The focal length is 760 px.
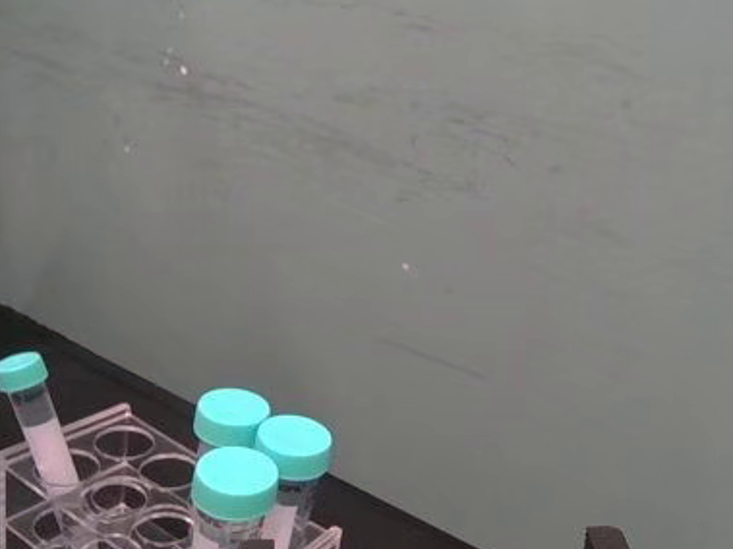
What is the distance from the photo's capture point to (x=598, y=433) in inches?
27.60

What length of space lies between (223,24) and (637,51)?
43.6 centimetres

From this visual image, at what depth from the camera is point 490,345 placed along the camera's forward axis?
741 mm

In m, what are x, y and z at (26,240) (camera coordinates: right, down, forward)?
(-0.479, -0.047, 1.092)

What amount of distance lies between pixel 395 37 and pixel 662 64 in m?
0.246

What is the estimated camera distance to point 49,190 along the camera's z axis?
103.5cm

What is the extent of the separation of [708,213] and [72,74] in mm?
756

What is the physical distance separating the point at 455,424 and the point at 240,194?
1.136 ft

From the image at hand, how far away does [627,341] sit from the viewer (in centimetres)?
66.5

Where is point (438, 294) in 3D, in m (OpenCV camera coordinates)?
(0.072, 0.020, 0.759)

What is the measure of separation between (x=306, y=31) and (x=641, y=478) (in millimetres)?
539

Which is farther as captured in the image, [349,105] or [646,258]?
[349,105]

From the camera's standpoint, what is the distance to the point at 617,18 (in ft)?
1.994

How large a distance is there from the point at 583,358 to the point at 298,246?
32.6cm

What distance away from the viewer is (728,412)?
0.631 meters

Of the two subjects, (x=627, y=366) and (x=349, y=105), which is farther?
(x=349, y=105)

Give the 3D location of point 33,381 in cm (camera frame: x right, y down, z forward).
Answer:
(-15.4, 5.0, 35.8)

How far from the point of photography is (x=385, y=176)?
0.758m

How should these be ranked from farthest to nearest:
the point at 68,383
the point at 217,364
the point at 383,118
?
the point at 217,364 → the point at 383,118 → the point at 68,383

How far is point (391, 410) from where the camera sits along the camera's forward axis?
0.825 metres

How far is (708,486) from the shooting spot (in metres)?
0.656

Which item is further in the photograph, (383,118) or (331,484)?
(383,118)

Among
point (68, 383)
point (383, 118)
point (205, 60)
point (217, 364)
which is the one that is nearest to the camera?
point (68, 383)
